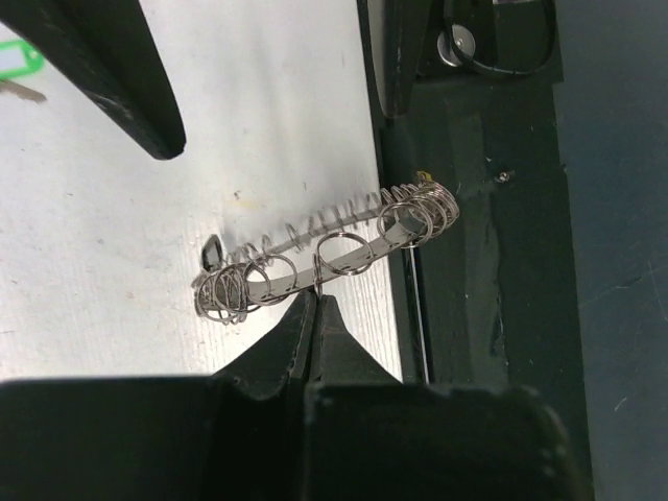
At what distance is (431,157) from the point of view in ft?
1.044

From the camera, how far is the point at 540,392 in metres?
0.344

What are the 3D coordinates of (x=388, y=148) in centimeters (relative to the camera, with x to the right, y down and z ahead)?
(4.4, -8.2, 31.6)

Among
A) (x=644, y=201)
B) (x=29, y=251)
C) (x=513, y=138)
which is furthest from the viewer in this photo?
(x=644, y=201)

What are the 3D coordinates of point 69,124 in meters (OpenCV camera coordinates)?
(-0.182, -0.090, 0.281)

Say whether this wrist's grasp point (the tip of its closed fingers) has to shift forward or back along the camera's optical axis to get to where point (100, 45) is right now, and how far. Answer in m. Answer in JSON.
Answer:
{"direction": "back", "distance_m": 0.074}

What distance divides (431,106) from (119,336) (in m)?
0.289

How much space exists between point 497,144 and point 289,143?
16.4 cm

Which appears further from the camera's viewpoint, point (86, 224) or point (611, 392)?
point (611, 392)

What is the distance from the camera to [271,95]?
0.978 ft

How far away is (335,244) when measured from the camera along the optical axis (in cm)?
31.1

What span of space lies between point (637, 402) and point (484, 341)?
15.9 cm

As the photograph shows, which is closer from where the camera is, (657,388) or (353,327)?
(353,327)

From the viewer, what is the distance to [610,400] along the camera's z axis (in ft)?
1.165

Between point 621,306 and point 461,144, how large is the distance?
0.200 m

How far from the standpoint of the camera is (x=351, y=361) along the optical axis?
0.086 metres

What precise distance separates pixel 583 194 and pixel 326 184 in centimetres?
21.6

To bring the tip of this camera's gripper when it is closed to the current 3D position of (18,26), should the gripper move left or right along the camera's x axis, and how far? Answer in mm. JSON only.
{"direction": "left", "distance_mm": 48}

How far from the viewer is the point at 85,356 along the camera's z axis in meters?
0.293

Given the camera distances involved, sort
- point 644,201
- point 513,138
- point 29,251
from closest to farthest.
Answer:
point 29,251, point 513,138, point 644,201

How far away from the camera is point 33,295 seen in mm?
285

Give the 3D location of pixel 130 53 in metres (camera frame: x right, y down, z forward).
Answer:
(-0.043, -0.043, 0.086)

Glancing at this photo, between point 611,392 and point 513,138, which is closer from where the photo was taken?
point 513,138

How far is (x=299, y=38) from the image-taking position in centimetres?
29.8

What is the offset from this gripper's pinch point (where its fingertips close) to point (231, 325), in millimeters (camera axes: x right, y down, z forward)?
(-70, 35, 156)

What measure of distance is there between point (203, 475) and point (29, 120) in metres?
0.331

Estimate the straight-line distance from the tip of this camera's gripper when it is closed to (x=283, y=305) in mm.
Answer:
165
